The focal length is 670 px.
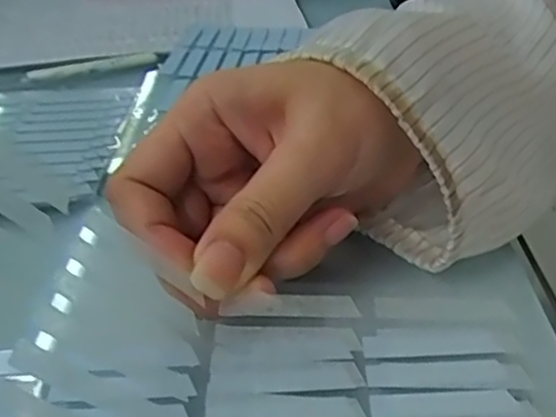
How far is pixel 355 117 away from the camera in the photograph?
21.4cm

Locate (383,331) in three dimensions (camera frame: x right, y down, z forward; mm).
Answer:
(31, 36, 200)

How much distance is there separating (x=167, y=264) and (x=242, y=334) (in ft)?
0.098

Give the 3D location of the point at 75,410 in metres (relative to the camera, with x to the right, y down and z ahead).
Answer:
(-0.058, 0.058, 0.200)

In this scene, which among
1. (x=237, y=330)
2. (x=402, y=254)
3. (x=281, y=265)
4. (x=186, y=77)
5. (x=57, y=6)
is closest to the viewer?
(x=237, y=330)

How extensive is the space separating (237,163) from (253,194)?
23 mm

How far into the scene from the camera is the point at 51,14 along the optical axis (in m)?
0.618

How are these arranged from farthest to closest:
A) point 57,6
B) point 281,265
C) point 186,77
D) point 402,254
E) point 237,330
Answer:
point 57,6 > point 186,77 > point 402,254 > point 281,265 > point 237,330

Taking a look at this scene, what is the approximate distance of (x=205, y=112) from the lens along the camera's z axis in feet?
0.726

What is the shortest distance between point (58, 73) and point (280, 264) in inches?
10.58

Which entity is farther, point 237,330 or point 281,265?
point 281,265

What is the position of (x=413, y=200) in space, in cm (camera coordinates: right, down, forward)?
(5.6, -0.3, 27.8)

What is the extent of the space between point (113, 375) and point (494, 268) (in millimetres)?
137

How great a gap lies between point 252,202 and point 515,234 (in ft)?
0.347

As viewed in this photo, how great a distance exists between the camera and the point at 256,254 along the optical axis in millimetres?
211

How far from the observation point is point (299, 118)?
0.704 feet

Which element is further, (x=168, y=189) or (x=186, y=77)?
(x=186, y=77)

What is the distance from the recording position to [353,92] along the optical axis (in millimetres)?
216

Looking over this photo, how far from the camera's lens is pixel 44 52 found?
678mm

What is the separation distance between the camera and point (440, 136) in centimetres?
22.3

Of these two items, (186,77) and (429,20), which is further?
(186,77)

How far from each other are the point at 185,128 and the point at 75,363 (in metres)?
0.081

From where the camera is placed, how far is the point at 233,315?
0.202 meters
